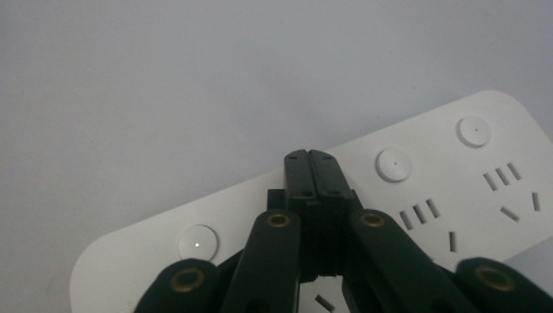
Q1. What's the minimum gripper opening that fits around the round button at column 394, row 166?
A1. 0.6 inches

Q2. Quick check: how far is the round button at column 394, row 166 from the power strip at column 448, row 170?
A2. 0.9 inches

